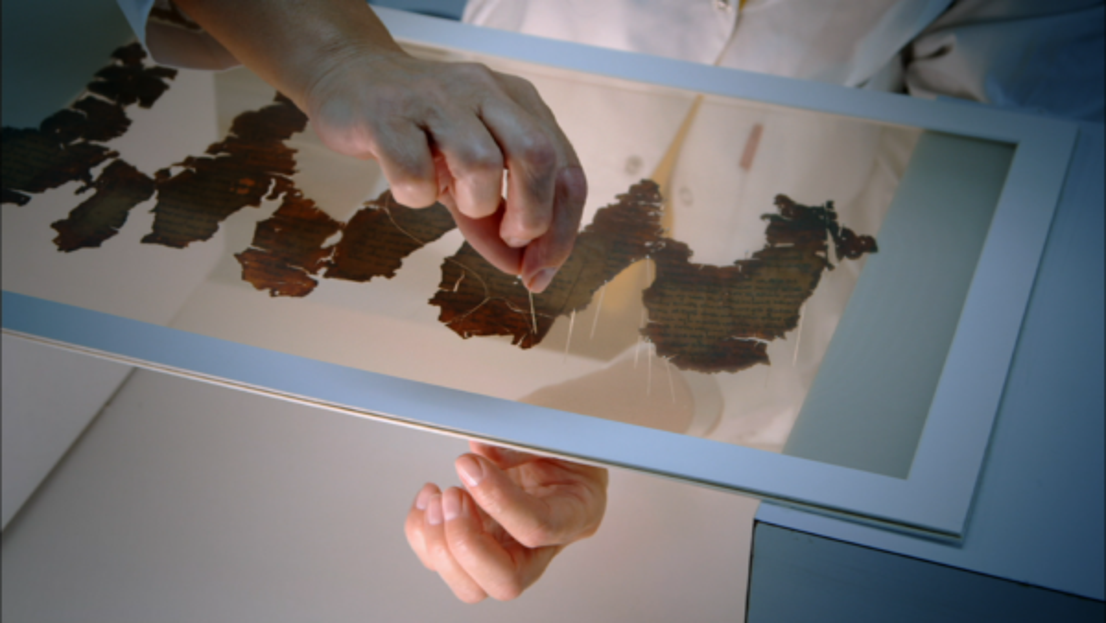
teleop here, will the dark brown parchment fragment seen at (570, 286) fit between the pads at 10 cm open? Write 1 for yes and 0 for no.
1
